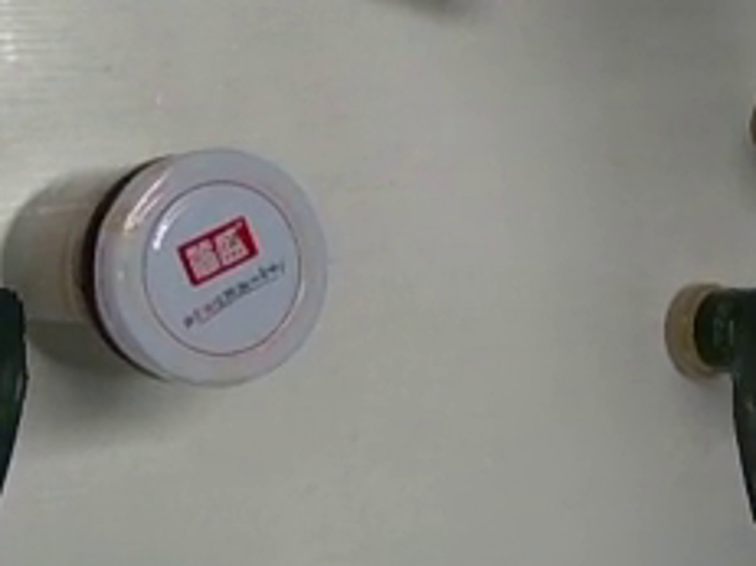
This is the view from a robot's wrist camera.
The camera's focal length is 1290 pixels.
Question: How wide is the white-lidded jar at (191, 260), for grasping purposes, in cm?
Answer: 5 centimetres

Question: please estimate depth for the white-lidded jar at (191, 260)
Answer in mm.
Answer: 323 millimetres

